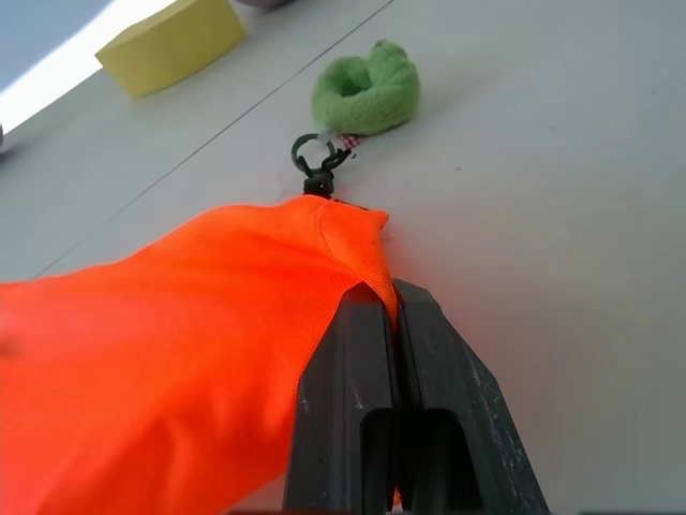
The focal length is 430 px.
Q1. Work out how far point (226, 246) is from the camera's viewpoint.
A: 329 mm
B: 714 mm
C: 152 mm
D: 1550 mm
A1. C: 152 mm

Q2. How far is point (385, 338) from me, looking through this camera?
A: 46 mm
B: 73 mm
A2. B: 73 mm

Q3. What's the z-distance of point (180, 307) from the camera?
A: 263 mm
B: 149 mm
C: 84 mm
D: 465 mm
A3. B: 149 mm

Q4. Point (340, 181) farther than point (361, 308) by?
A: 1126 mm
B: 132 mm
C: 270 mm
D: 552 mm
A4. B: 132 mm

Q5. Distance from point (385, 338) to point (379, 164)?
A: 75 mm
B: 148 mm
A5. B: 148 mm

